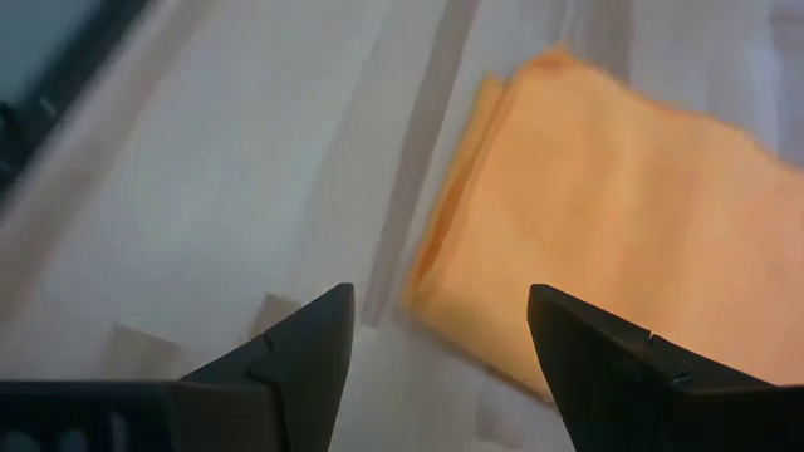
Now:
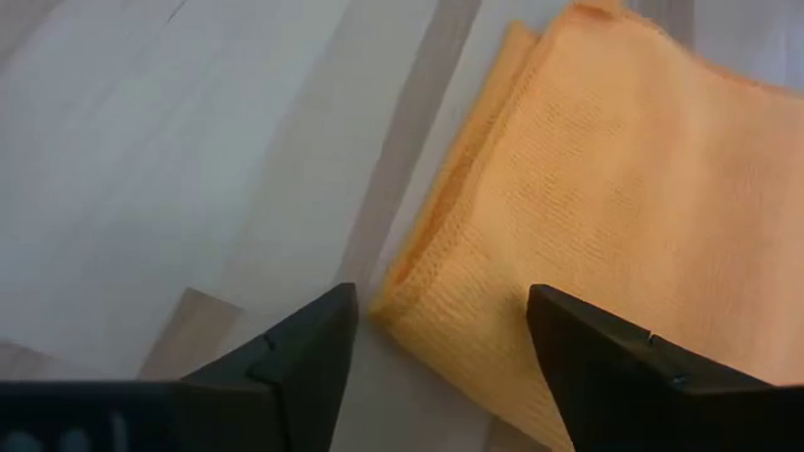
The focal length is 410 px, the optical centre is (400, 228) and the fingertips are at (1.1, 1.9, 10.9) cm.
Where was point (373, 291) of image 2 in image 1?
[399, 286]
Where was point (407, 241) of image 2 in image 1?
[420, 248]
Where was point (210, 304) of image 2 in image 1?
[283, 302]
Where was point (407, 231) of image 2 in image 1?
[418, 241]
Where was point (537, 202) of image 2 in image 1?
[513, 214]
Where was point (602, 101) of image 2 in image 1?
[558, 133]
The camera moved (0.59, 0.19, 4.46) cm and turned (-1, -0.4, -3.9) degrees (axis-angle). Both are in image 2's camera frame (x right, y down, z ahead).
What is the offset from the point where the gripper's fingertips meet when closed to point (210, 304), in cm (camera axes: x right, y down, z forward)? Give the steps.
Same point in image 1: (283, 302)
Lens distortion: small
Without the rotation = (283, 302) rotated by (1, 0.4, 3.9) degrees = (282, 287)
Disparity in x = 282 - 210 = 72 px
Pixels from centre = 282 - 400 = -118 px
Depth = (focal length * move right - pixels from centre * move ahead) / disparity = (410 * 0.59 - (-118) * 4.46) / 72 = (241.9 - (-526.28)) / 72 = 768.18 / 72 = 10.7 cm
Right of the camera = (x - centre x) * depth / focal length = (210 - 400) * 10.7 / 410 = -5.0 cm
Down from the camera = (y - centre y) * depth / focal length = (304 - 228) * 10.7 / 410 = 2.0 cm
From the fingertips = (right, down, depth) - fingertips = (-5.0, 2.0, 10.7) - (1.1, 1.9, 10.9) = (-6.1, 0.1, -0.2) cm
Would closing now pinch that exact spot? no
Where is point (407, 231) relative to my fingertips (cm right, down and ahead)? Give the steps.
Same point in image 1: (418, 241)
Lens distortion: small
Without the rotation = (418, 241) rotated by (1, 0.4, 3.9) degrees = (420, 235)
Disparity in x = 420 - 407 = 13 px
Pixels from centre = 420 - 400 = 20 px
Depth = (focal length * move right - pixels from centre * move ahead) / disparity = (410 * 0.59 - 20 * 4.46) / 13 = (241.9 - 89.2) / 13 = 152.7 / 13 = 11.7 cm
Right of the camera = (x - centre x) * depth / focal length = (407 - 400) * 11.7 / 410 = 0.2 cm
Down from the camera = (y - centre y) * depth / focal length = (231 - 228) * 11.7 / 410 = 0.1 cm
From the fingertips = (right, down, depth) - fingertips = (0.2, 0.1, 11.7) - (1.1, 1.9, 10.9) = (-0.9, -1.8, 0.8) cm
Would closing now pinch that exact spot? maybe
